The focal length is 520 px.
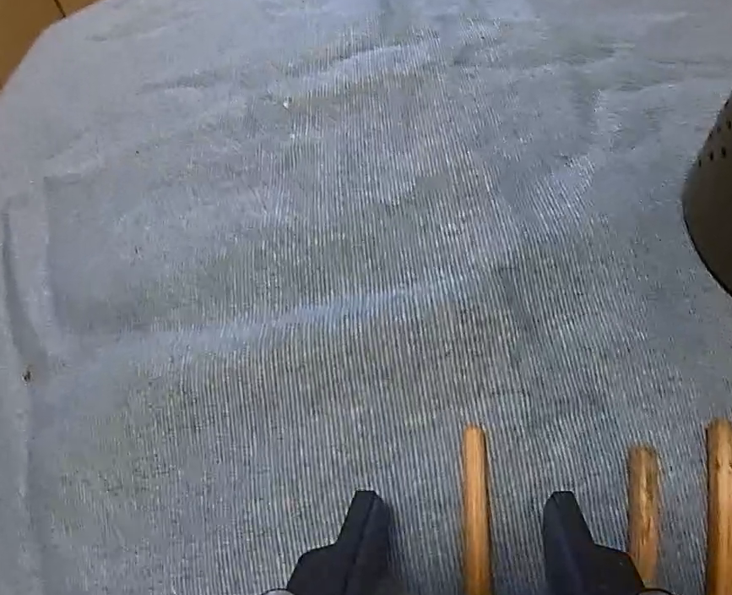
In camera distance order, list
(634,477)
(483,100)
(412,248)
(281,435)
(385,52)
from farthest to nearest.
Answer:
1. (385,52)
2. (483,100)
3. (412,248)
4. (281,435)
5. (634,477)

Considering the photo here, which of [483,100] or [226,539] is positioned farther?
[483,100]

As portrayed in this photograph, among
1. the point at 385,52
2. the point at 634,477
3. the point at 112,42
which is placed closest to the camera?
the point at 634,477

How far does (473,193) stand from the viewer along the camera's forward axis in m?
0.162

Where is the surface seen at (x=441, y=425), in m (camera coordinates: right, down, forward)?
(0.019, 0.033, 0.128)

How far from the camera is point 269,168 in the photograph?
18.4 centimetres

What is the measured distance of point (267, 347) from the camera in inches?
5.84

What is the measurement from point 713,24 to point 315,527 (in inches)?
11.58

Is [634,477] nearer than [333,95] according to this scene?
Yes

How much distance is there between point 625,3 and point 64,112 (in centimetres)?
30.2

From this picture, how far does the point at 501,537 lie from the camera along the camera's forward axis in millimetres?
112

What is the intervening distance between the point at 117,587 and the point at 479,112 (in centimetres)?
19.7

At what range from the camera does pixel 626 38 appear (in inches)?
7.78

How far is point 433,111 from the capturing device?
0.605 feet

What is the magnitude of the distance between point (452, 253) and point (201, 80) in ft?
0.514

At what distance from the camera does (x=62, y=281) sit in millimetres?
180

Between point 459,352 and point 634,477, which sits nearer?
point 634,477

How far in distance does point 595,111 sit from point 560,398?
11.6 centimetres

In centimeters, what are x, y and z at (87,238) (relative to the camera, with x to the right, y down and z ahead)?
(-11.3, -2.7, 18.8)

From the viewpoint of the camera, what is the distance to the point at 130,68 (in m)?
0.249

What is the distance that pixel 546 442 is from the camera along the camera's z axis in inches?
4.76

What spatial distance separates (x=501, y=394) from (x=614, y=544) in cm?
4.9

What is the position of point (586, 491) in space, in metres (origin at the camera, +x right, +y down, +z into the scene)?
(0.054, 0.047, 0.113)
